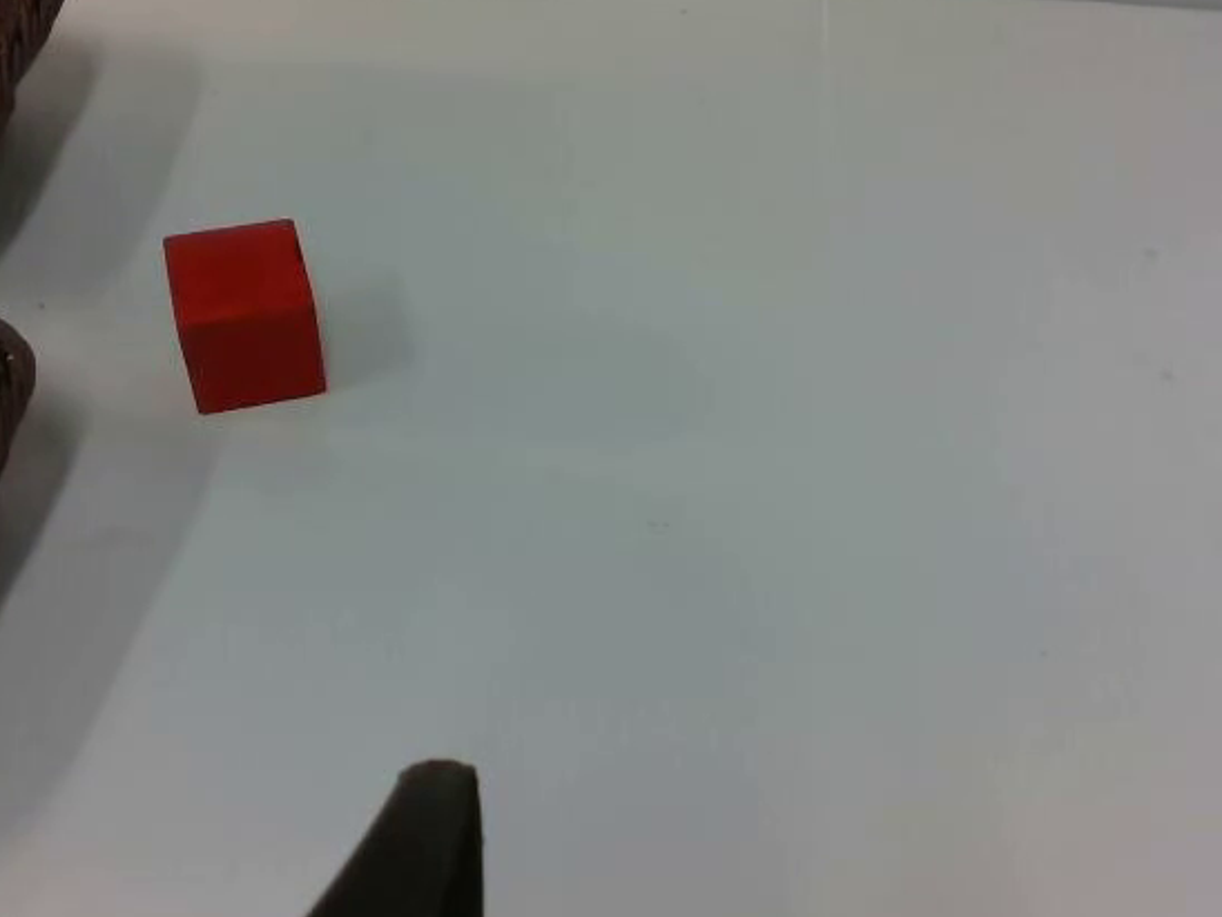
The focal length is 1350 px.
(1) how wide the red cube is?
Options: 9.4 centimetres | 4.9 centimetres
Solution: 4.9 centimetres
